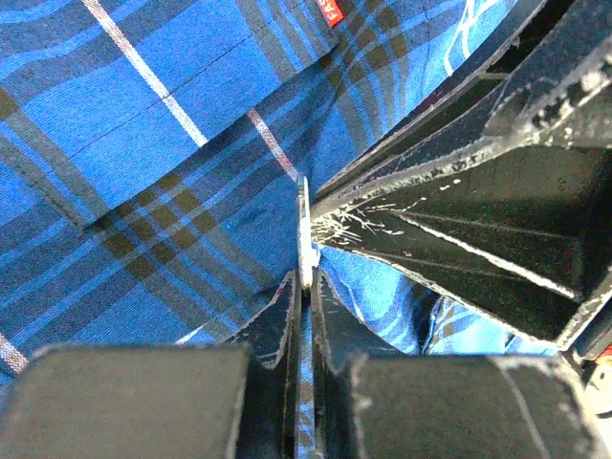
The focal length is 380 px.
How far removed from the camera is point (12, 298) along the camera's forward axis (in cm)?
10.5

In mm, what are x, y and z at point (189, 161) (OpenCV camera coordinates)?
(-40, -24, 125)

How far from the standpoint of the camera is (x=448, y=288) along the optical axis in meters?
0.105

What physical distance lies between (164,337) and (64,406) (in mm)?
105

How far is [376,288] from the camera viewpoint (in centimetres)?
16.0

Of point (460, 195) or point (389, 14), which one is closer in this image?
point (460, 195)

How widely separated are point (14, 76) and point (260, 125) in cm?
7.1

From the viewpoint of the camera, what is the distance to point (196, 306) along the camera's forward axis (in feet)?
0.436

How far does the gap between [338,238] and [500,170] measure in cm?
5.5

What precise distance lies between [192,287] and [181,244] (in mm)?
16

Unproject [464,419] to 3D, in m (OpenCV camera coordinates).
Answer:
(0.012, 0.015, 0.029)

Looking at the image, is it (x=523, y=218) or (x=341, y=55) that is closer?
(x=523, y=218)

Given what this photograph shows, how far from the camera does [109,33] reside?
0.353 feet

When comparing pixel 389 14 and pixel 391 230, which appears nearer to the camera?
pixel 391 230

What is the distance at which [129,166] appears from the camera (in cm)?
11.3

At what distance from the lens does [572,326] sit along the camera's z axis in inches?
3.38

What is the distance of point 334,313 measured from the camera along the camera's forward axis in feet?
0.319

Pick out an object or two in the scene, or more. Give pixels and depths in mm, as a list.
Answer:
- brooch [304,230]: 118 mm
